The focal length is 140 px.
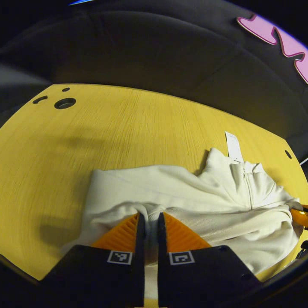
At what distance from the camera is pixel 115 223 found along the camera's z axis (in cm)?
12.4

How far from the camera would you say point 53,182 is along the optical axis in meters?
0.154

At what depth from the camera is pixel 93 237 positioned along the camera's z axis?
0.108m

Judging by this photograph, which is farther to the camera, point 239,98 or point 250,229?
point 239,98

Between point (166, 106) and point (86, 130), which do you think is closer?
point (86, 130)

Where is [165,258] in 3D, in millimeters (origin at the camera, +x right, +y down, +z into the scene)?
(7, 72, 61)

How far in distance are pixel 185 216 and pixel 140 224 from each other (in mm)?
68

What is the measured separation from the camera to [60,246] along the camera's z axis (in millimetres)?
101

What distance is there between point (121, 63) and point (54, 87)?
24.1cm

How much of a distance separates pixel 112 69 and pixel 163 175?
0.324 meters

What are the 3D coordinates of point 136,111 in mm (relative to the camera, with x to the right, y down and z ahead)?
(-38, -107, 289)

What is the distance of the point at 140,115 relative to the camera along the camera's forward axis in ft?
0.926

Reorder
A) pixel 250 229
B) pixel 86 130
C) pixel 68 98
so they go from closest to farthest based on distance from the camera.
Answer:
1. pixel 250 229
2. pixel 86 130
3. pixel 68 98

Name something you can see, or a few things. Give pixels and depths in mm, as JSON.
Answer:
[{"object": "paper tag", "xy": [233, 145], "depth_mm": 296}, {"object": "white zip-neck garment", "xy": [203, 201], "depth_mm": 175}, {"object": "wooden table", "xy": [58, 162], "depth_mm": 175}]

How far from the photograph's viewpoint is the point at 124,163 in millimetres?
203

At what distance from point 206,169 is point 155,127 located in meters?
0.133

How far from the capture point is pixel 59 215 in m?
0.129

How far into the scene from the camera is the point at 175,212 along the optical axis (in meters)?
0.152
